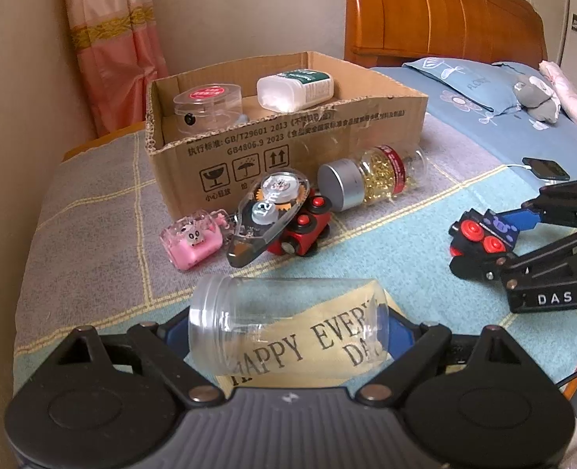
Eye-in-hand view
**Question:** Looking at this photo, what's the depth of the point at 357,146? I need it in centimeters.
**Answer:** 24.0 cm

**Question:** What is the Euclidean distance between the point at 357,146 and the point at 122,314? I need it in centimeters.
**Answer:** 22.8 cm

**Question:** Work out how far the point at 395,17 is from the camera's viewpoint. I need it in centimeters.
**Answer:** 82.3 cm

**Question:** Find the distance between the point at 459,353 and the camera. I need it in centimeters.
**Answer:** 7.9 cm

